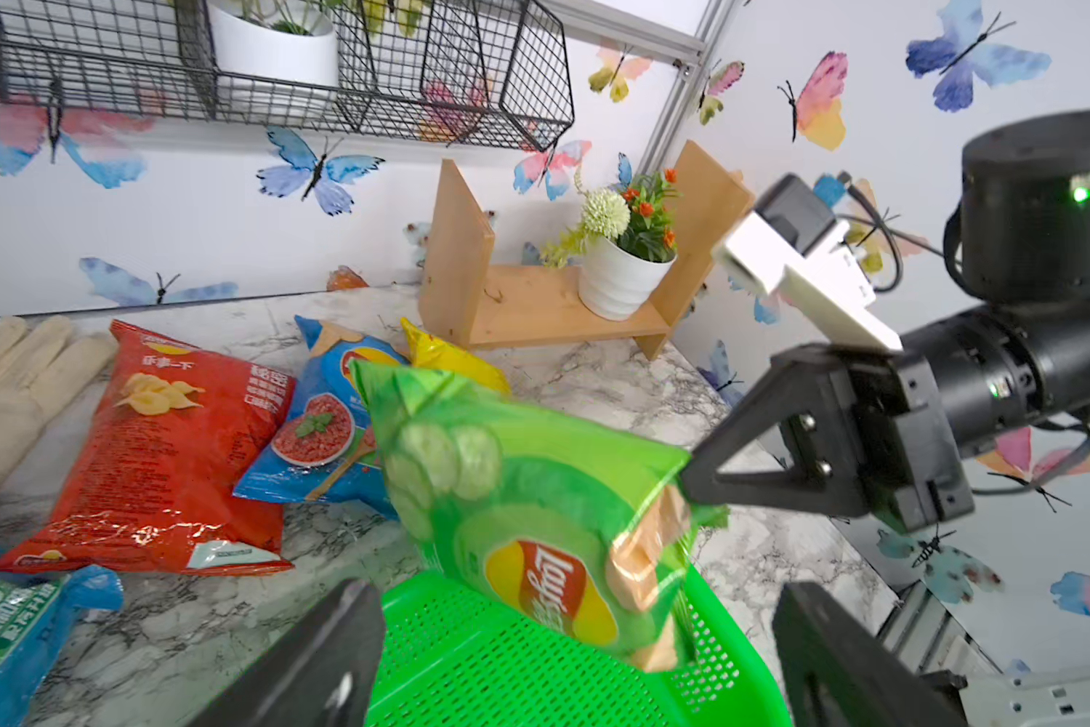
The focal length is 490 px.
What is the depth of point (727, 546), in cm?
61.4
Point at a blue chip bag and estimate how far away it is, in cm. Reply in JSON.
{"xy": [320, 464], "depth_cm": 41.3}
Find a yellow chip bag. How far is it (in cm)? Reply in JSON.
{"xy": [427, 345], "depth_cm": 51.5}
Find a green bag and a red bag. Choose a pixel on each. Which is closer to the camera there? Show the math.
Green bag: at (538, 503), depth ≈ 21.8 cm
Red bag: at (190, 412), depth ≈ 39.6 cm
Depths: 21.8 < 39.6
Closer: green bag
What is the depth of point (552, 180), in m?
0.83
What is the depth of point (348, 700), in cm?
8.6
